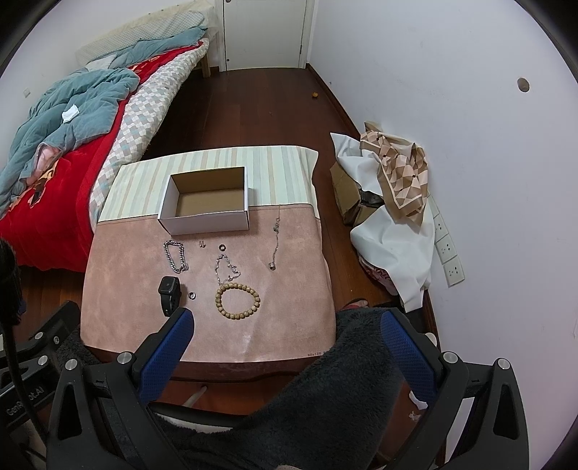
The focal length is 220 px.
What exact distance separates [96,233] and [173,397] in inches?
26.92

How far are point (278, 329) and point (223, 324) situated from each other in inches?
3.99

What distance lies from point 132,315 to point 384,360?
47.1 centimetres

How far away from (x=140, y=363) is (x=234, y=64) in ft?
8.739

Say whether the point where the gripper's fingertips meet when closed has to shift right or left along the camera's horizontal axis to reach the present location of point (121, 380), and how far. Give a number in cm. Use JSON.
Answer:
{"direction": "left", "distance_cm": 5.7}

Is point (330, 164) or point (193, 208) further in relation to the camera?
point (330, 164)

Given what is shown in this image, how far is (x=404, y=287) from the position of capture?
72.0 cm

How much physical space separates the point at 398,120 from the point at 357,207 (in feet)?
1.638

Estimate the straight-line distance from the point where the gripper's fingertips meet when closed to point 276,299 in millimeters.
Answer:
288

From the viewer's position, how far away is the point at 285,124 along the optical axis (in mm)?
1354

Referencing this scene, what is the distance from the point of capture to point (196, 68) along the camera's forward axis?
168.5cm

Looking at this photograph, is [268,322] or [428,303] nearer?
[268,322]

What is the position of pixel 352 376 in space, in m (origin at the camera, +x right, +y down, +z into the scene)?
(0.093, 0.185, 0.268)

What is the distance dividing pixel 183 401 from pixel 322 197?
1132 millimetres

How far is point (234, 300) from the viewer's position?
402 mm

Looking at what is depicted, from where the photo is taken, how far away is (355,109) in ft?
3.999

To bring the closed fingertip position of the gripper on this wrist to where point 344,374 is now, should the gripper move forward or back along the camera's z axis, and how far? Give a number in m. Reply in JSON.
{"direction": "forward", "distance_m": 0.147}

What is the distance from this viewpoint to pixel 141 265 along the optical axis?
0.411 meters

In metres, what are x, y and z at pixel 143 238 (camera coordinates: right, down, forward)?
(-0.335, -0.018, 0.440)

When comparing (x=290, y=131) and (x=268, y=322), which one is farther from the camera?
(x=290, y=131)

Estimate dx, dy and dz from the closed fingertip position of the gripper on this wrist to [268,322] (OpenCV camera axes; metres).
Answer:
(-0.036, 0.103, 0.260)

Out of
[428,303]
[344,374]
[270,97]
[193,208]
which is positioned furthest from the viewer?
[270,97]

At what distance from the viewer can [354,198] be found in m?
0.867

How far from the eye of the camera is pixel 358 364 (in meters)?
0.281

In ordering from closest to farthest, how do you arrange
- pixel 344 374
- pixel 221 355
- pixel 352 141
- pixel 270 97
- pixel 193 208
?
pixel 344 374, pixel 221 355, pixel 193 208, pixel 352 141, pixel 270 97

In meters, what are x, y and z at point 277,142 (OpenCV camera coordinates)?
(-0.062, -0.625, 1.256)

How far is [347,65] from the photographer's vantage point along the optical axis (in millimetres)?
1134
